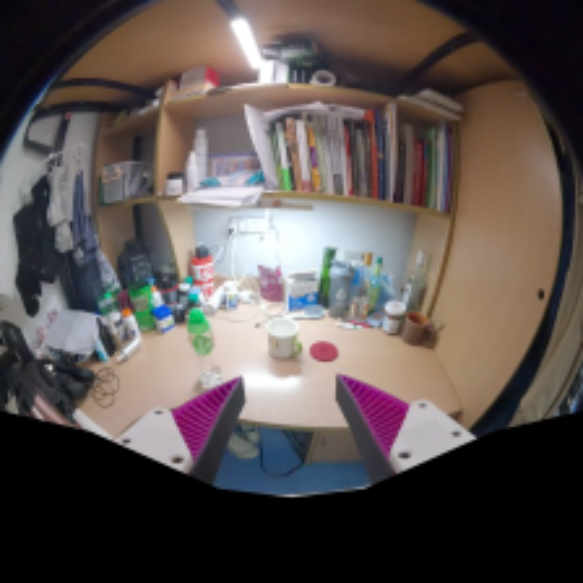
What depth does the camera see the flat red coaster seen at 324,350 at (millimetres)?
Around 707 mm.

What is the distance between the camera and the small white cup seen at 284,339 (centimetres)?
Roughly 62.6 cm from the viewpoint.

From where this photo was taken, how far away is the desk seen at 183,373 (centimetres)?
57.1 cm from the camera.

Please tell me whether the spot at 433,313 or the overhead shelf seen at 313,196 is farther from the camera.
My answer is the spot at 433,313.

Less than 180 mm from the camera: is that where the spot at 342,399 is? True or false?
True.

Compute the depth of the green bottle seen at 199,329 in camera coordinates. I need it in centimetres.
45.9 cm, roughly.

